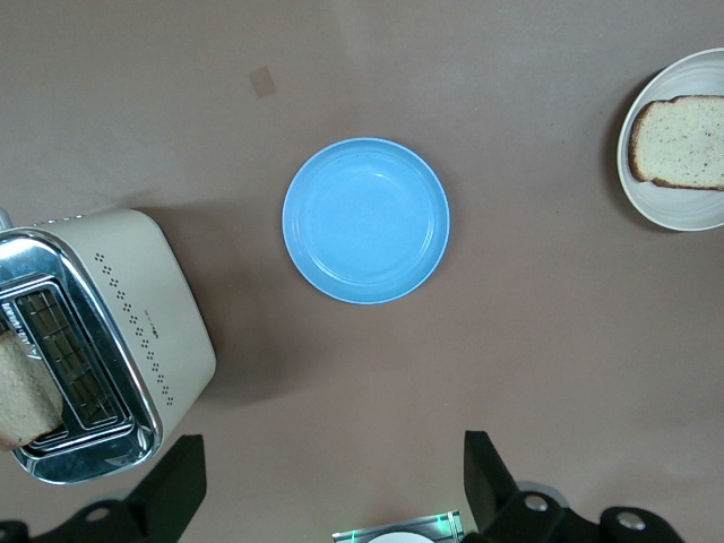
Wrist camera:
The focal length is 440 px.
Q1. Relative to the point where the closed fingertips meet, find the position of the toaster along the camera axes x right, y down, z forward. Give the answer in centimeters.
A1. (-22.9, -4.2, 22.2)

